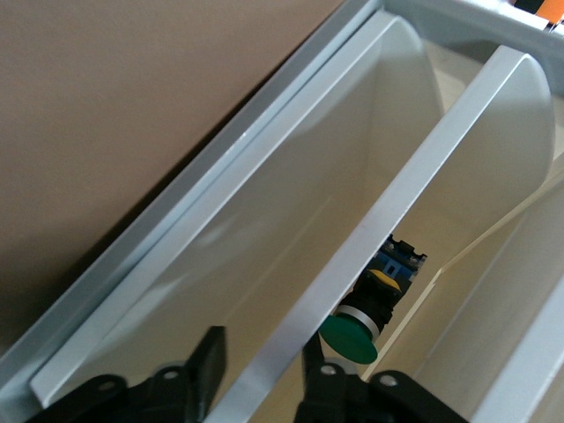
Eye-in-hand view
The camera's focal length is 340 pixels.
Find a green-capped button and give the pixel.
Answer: [347, 339]
